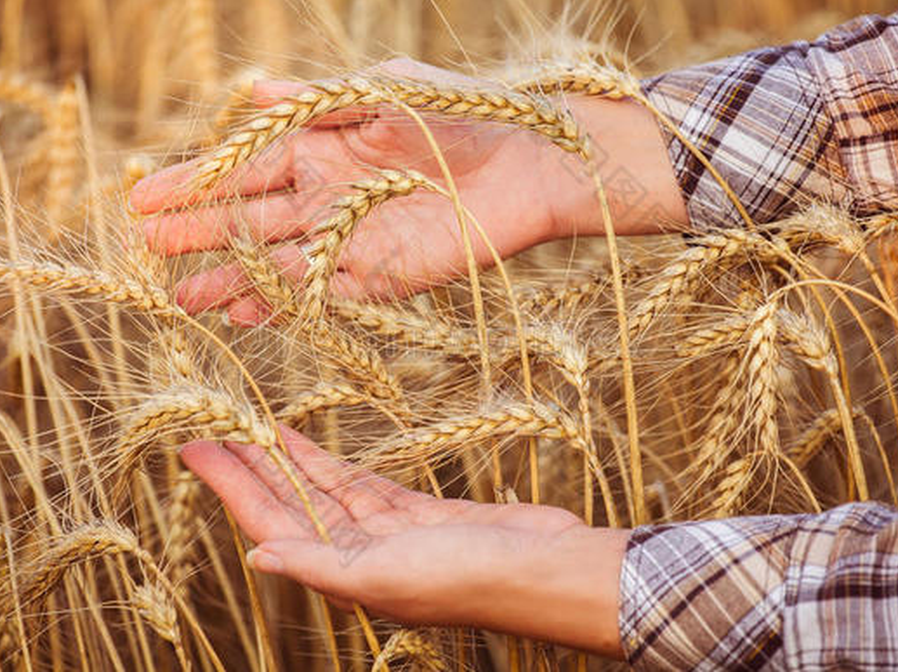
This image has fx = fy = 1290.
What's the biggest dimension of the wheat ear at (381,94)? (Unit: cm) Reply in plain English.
The maximum extent of the wheat ear at (381,94) is roughly 13.5 centimeters.
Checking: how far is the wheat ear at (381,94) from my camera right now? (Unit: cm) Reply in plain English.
The distance between the lens and the wheat ear at (381,94) is 47.2 centimeters.
